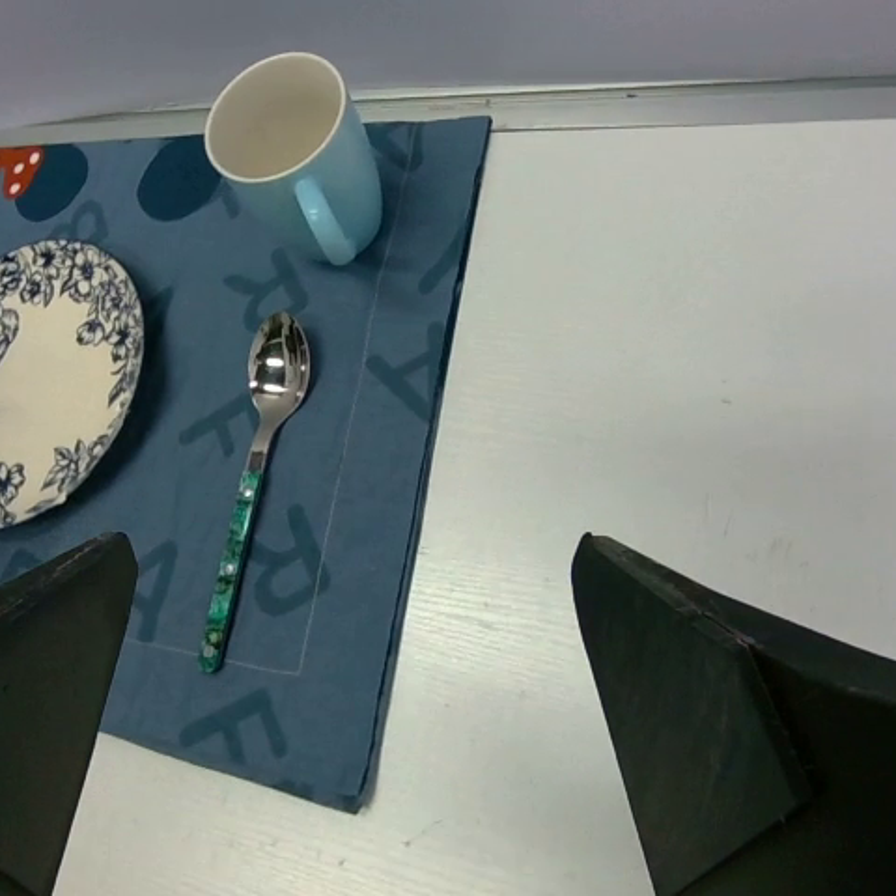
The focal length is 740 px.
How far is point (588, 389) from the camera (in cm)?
38.9
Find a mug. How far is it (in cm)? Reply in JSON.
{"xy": [286, 139], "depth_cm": 42.2}
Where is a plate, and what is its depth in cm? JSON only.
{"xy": [21, 381], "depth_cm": 52.2}
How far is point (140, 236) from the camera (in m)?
0.533
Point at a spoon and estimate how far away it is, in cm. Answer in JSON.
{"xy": [277, 364], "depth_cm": 43.3}
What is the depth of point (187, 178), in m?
0.535
